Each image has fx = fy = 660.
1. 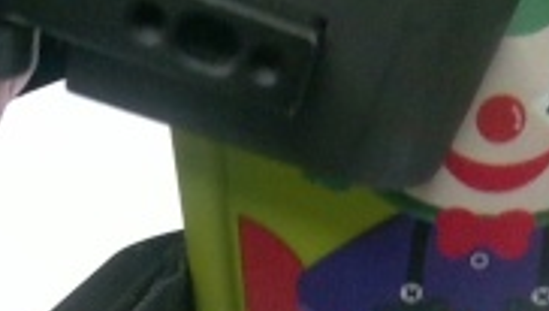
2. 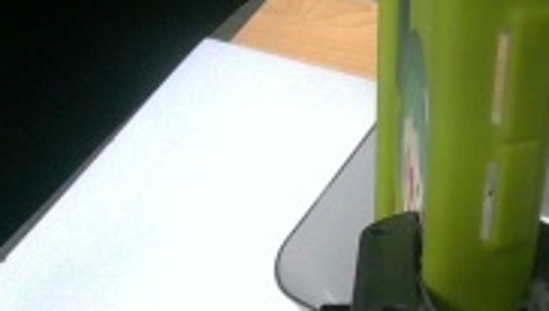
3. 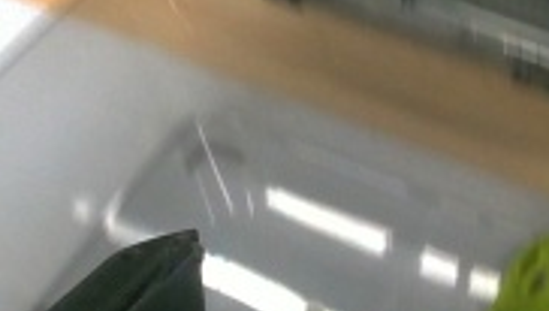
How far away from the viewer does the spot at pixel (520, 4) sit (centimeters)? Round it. 131
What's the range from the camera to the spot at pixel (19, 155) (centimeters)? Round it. 26
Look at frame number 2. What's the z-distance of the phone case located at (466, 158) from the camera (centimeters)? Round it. 8
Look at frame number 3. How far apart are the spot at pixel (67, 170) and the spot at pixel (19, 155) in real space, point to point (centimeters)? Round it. 3
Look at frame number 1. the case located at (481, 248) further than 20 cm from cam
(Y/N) N
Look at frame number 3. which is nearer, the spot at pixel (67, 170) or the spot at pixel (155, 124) spot at pixel (67, 170)
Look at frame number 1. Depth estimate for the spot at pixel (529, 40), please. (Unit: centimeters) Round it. 7
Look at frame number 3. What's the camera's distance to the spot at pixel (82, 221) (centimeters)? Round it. 31
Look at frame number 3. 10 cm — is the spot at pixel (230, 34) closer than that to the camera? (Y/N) N
